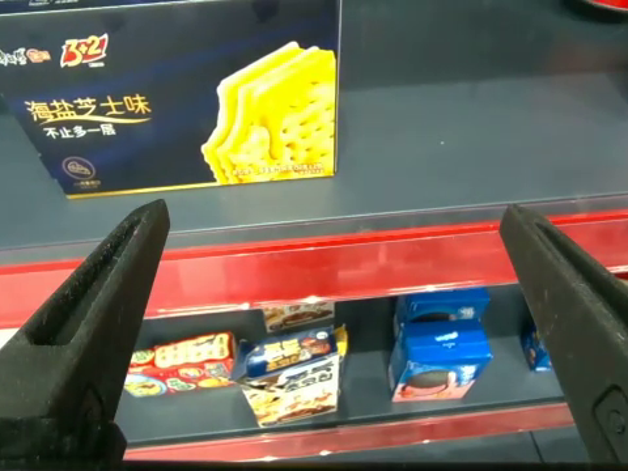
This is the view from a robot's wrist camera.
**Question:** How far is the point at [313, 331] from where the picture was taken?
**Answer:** Around 467mm.

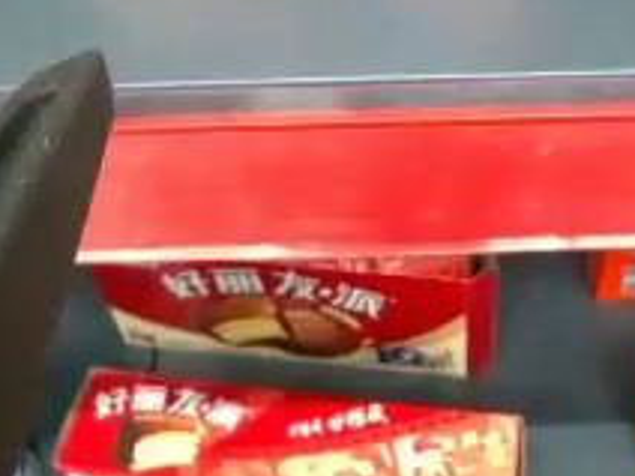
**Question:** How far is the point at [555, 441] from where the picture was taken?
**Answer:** Around 606mm.

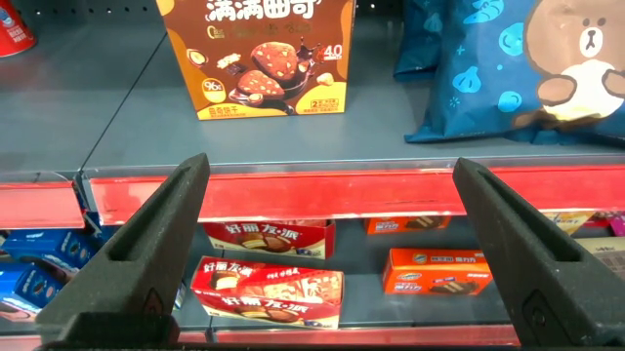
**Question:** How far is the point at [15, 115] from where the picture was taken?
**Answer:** Around 305mm.

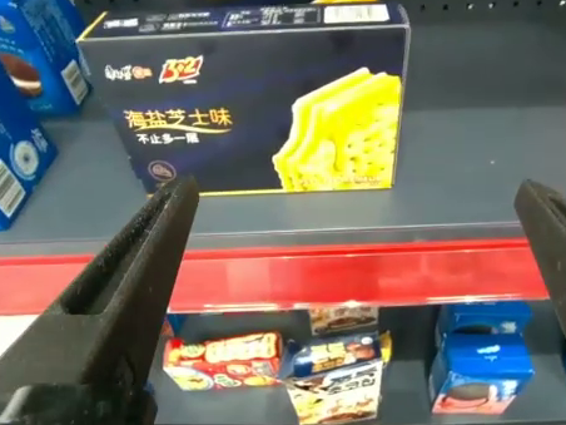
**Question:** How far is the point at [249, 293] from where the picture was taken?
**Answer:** Around 249mm.

